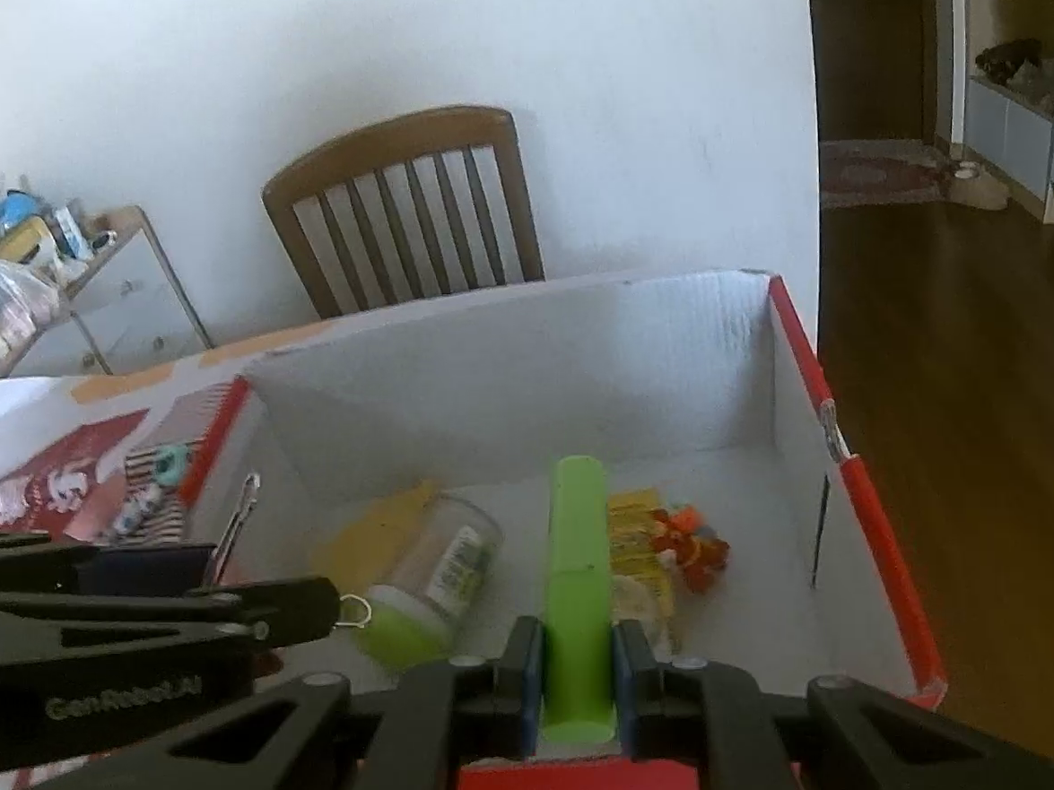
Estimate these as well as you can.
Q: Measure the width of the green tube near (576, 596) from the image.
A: 0.014 metres
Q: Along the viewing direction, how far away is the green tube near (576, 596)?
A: 0.142 metres
